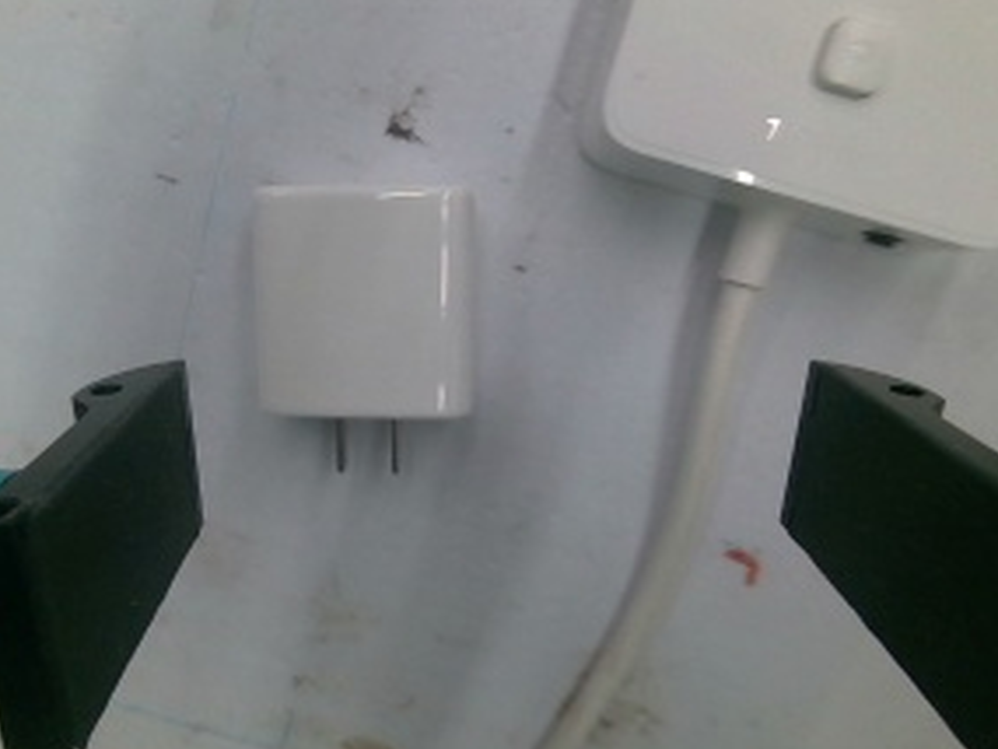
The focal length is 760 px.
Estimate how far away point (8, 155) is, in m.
0.19
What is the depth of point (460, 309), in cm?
16.1
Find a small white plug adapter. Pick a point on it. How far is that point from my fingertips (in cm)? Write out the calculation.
Where the fingertips would meet: at (488, 446), depth ≈ 11.4 cm
Small white plug adapter: at (362, 299), depth ≈ 16.2 cm
Forward = object depth - fingertip depth = 16.2 - 11.4 = 4.8 cm
Right of the fingertips ≈ -2.3 cm
Down from the fingertips ≈ -2.8 cm
Straight-line distance = √(forward² + right² + down²) = √(4.8² + (-2.3)² + (-2.8)²) = 6.0 cm
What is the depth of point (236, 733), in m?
0.21
